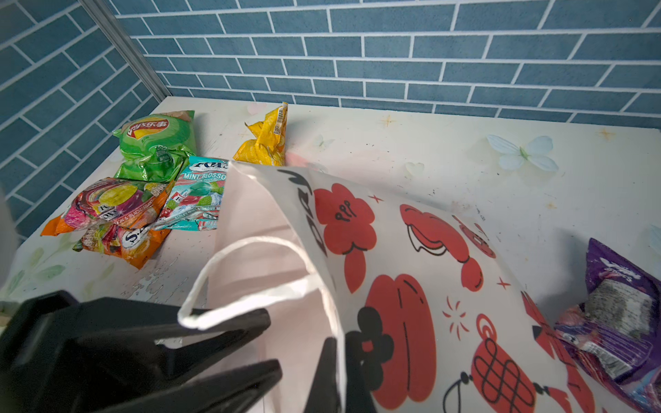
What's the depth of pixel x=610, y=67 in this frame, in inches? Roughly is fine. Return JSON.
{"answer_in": 15}
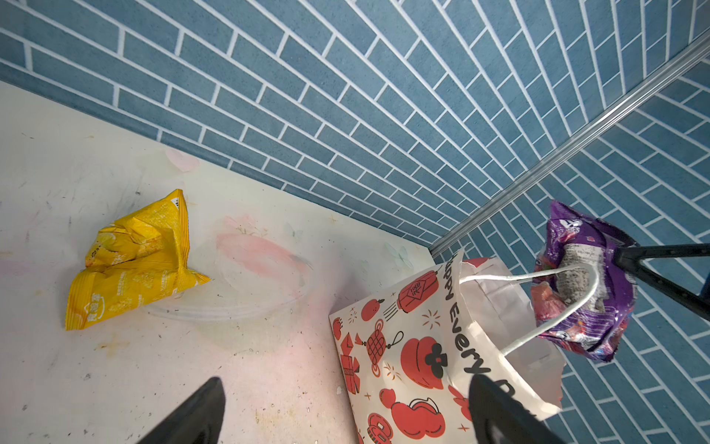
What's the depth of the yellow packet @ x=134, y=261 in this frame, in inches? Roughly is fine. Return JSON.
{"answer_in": 11}
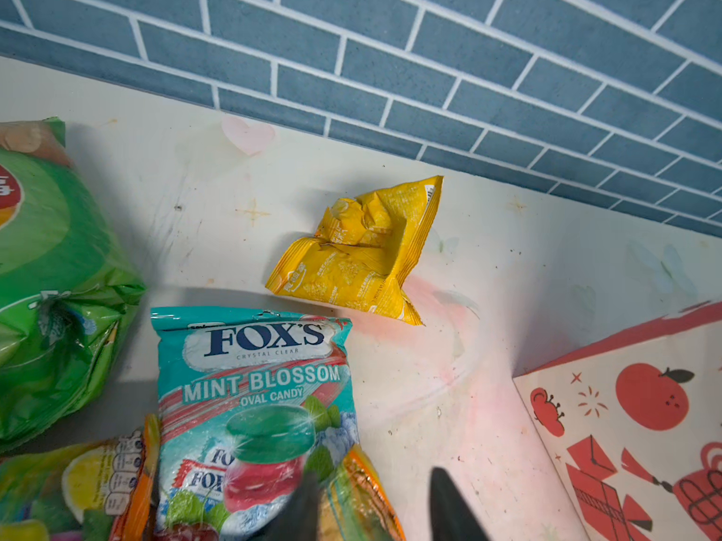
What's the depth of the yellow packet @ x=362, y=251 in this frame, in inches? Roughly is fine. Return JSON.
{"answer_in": 10}
